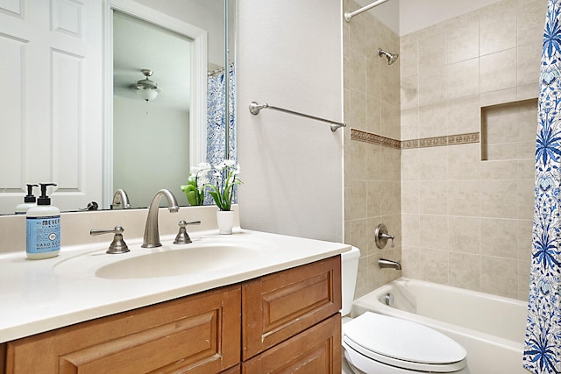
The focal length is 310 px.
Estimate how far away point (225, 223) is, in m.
1.185
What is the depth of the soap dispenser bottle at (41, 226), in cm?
76.9
